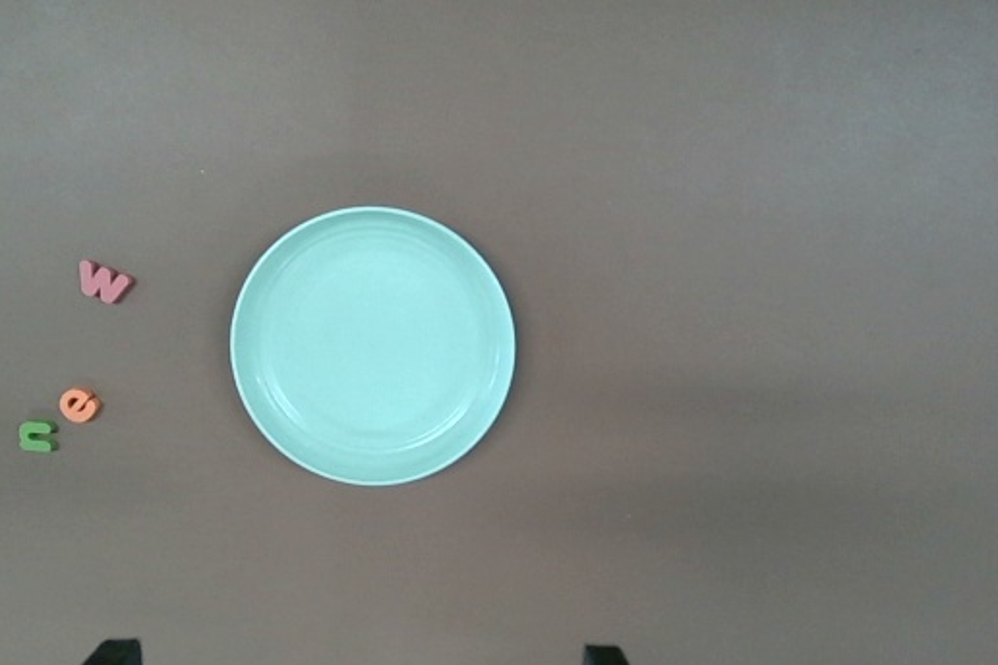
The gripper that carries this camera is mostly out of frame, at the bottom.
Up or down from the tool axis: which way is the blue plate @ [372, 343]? Up.
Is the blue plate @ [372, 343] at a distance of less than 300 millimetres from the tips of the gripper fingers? Nope.
